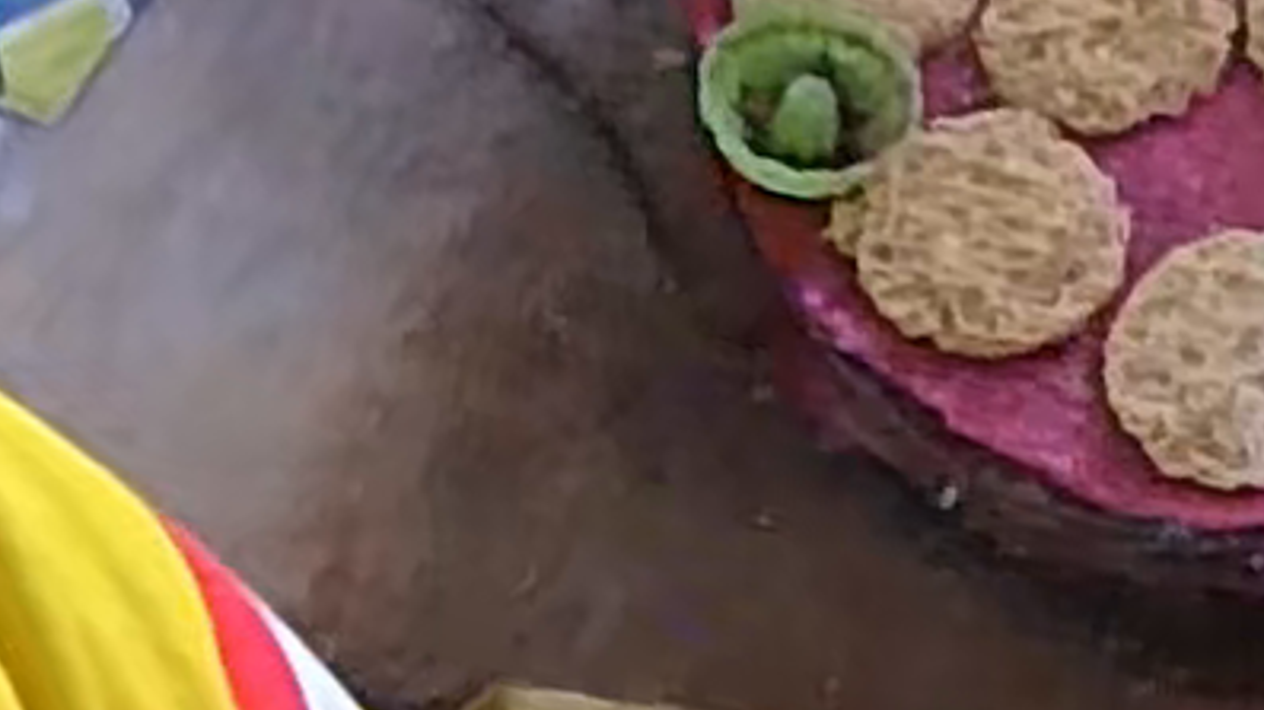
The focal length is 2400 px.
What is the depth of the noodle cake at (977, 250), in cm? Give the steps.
Opposite edges: (894, 328), (1087, 151)
True size: about 7.5 cm
Apparent size = sqrt((1087 - 894)^2 + (328 - 151)^2) = 262 px
Depth = focal length * true size / apparent size = 2400 * 7.5 / 262 = 68.7 cm
